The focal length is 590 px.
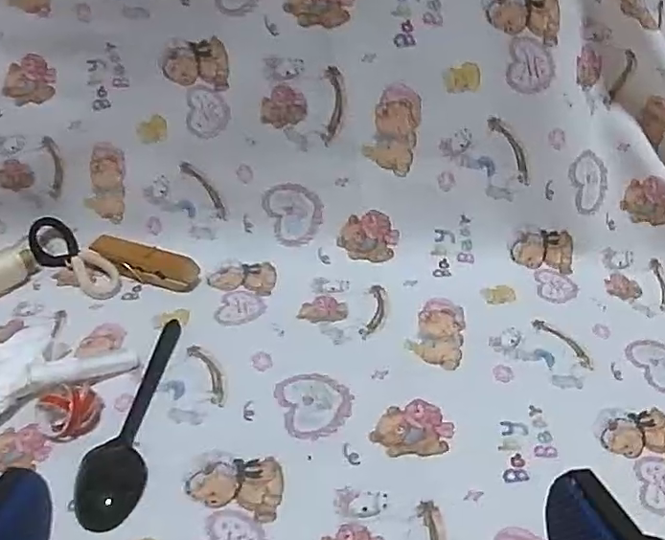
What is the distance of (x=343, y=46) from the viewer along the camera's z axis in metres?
0.27

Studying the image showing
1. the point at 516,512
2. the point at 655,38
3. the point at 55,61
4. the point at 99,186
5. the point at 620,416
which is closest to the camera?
the point at 516,512

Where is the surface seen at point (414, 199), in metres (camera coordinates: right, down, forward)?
(0.044, -0.038, 0.312)

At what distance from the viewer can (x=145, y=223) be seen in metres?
0.33

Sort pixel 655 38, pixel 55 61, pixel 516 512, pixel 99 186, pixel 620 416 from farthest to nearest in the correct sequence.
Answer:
pixel 99 186 > pixel 55 61 > pixel 655 38 > pixel 620 416 > pixel 516 512

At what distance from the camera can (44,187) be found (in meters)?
0.32

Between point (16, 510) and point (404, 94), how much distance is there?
10.00 inches

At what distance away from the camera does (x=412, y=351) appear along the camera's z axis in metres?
0.26

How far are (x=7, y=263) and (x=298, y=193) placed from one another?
17.2 cm

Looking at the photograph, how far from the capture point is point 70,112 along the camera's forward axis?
0.30m

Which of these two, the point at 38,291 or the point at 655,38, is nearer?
the point at 655,38

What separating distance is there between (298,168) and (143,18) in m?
0.12

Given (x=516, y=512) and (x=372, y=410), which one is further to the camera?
(x=372, y=410)

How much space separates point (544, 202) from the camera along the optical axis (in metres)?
0.30

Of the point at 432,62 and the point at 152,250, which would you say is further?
the point at 152,250

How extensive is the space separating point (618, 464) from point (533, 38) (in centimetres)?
19.5

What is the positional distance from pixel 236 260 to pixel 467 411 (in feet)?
0.51

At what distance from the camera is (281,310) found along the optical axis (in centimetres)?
28.6

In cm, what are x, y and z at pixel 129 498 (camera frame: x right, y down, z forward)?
(-7.5, 8.5, 19.7)

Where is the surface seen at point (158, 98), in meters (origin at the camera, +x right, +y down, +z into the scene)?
(-0.092, -0.093, 0.295)

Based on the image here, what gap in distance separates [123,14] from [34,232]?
141 millimetres

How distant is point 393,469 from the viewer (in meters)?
0.21

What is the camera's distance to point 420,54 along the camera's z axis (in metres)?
0.27
